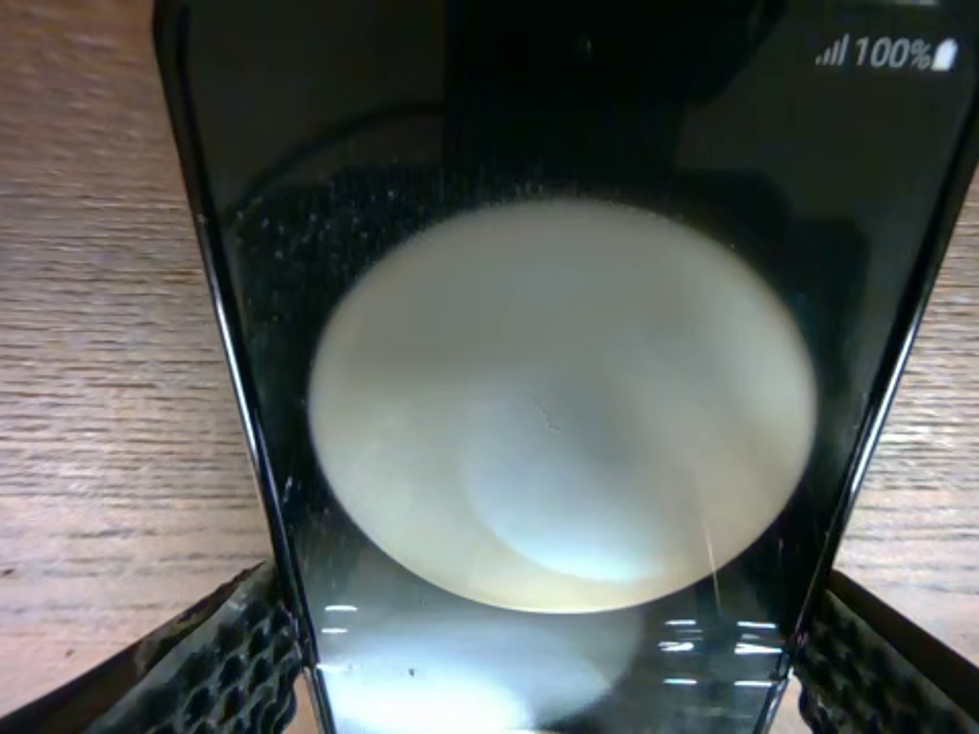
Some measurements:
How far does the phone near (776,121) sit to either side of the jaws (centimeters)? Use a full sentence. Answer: In the left-right direction, the phone near (776,121) is displaced from the claw by 2.1 centimeters right.
